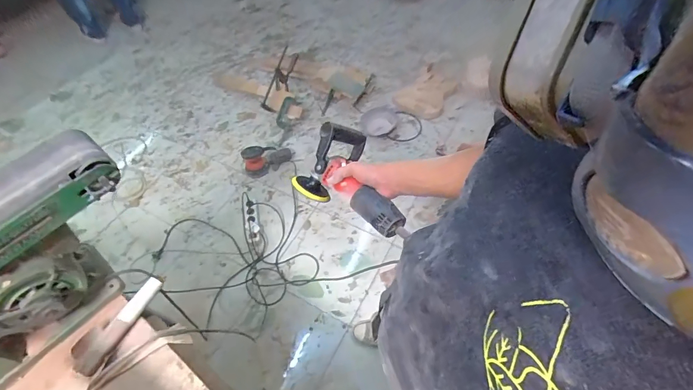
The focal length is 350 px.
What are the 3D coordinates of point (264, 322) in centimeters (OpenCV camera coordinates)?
(-30.8, 47.8, 131.5)

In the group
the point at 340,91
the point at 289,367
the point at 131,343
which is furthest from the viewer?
the point at 340,91

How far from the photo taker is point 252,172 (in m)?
1.681

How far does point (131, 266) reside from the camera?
140.4cm

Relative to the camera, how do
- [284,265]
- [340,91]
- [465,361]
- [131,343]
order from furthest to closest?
[340,91] → [284,265] → [131,343] → [465,361]

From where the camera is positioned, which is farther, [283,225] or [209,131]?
[209,131]

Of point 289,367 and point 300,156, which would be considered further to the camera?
point 300,156

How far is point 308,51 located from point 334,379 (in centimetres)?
182.4

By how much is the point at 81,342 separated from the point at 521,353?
2.360 ft

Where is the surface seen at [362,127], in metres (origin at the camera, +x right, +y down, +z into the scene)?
(0.090, -0.370, 1.933)

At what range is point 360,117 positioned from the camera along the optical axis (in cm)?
196.4

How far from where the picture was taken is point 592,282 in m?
0.182

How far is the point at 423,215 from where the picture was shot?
5.334 ft

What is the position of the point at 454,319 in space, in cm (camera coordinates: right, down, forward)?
(9.9, 11.4, 32.0)

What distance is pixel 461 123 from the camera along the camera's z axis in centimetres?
189.3

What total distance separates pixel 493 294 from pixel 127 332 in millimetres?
668

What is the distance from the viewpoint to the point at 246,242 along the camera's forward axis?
1499 millimetres

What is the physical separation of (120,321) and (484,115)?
1804mm

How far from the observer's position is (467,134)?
6.137 ft

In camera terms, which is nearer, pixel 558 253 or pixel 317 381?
pixel 558 253

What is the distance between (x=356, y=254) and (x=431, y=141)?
2.601ft

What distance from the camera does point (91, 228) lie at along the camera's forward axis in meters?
1.463

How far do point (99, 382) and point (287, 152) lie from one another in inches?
50.15
